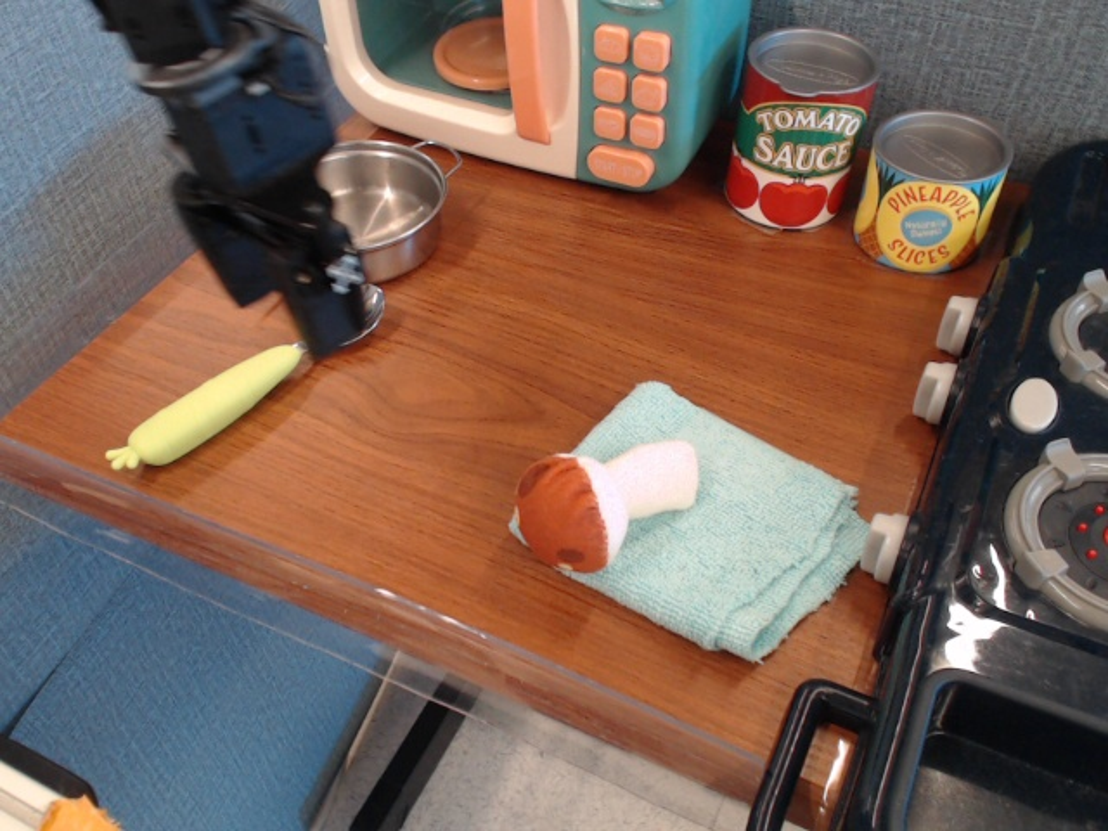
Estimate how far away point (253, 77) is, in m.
0.350
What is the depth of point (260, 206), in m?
0.357
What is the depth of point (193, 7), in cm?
32.5
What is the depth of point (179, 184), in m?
0.406
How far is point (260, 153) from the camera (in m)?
0.364
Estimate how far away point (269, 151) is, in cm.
36.6
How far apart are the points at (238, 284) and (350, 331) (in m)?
0.063
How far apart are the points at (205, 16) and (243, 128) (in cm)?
3.9
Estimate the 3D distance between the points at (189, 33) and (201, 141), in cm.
3.6
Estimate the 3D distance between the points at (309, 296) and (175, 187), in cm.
8.4
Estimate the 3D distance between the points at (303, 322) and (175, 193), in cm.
7.9
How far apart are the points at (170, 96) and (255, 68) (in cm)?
3.0
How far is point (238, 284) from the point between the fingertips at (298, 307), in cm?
3.0
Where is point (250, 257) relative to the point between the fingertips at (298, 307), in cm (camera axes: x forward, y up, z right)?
0.8, 2.1, -2.2
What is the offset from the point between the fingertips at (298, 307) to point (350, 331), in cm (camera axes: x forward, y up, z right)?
-1.9, -1.1, 2.5
